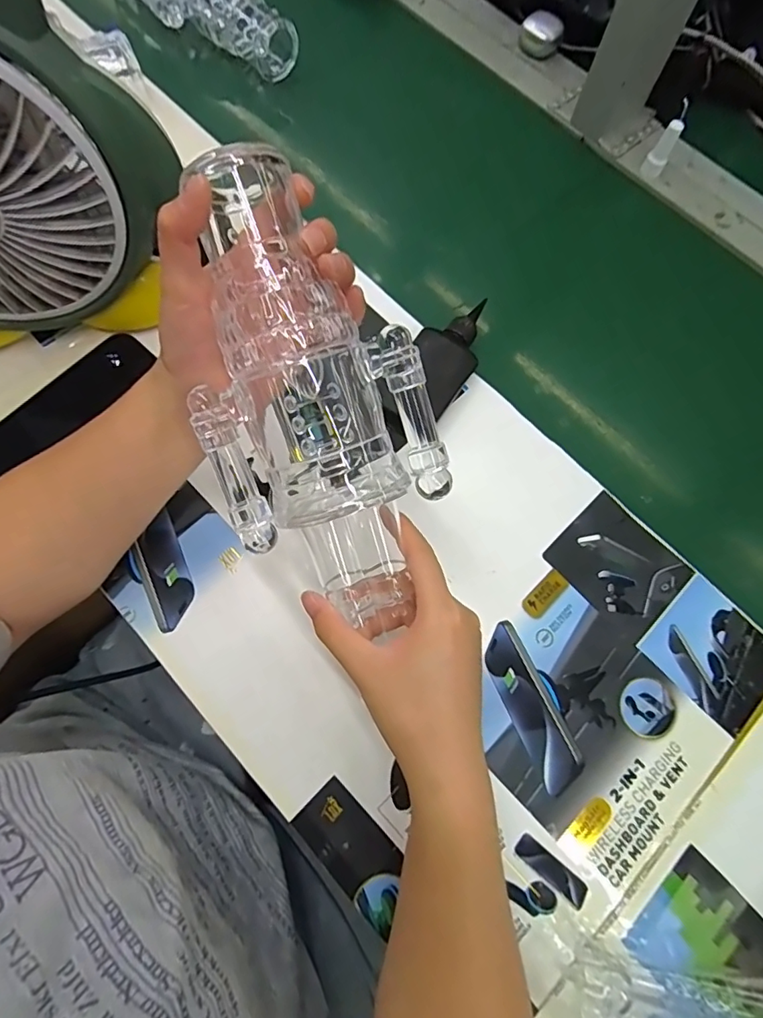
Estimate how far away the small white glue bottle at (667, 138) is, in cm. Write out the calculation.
Edge pixels: (689, 101), (642, 173)
Real size: about 8.5 cm
Size in pixels = sqrt((689 - 642)^2 + (173 - 101)^2) = 86 px
Focal length: about 510 px
Depth = focal length * real size / size in pixels = 510 * 8.5 / 86 = 50.4 cm
